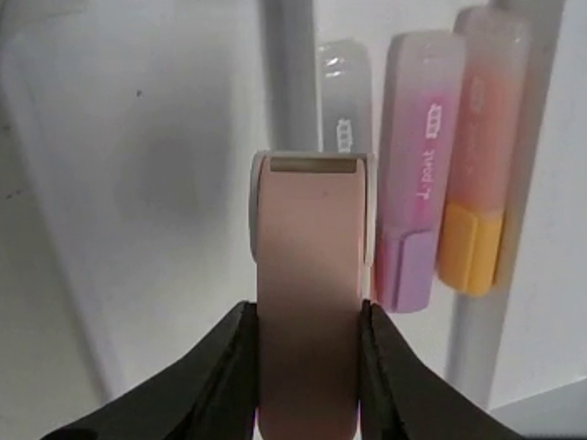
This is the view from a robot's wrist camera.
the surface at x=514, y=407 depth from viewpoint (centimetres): 36.5
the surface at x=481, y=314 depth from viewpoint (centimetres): 29.8
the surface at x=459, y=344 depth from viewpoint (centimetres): 32.3
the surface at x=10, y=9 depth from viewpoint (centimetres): 17.4
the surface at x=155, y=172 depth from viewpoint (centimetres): 22.2
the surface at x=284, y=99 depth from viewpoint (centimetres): 22.0
